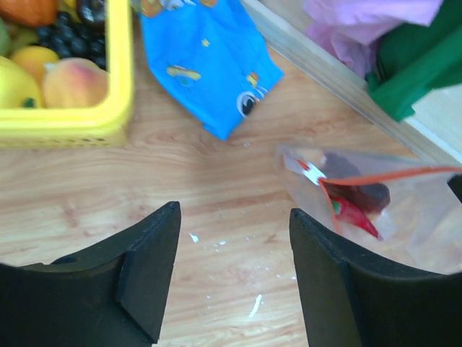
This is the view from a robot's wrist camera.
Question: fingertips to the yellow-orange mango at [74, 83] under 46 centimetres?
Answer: Yes.

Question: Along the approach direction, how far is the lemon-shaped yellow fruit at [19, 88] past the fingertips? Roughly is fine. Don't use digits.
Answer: Fourteen centimetres.

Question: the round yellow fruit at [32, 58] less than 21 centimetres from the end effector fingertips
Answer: No.

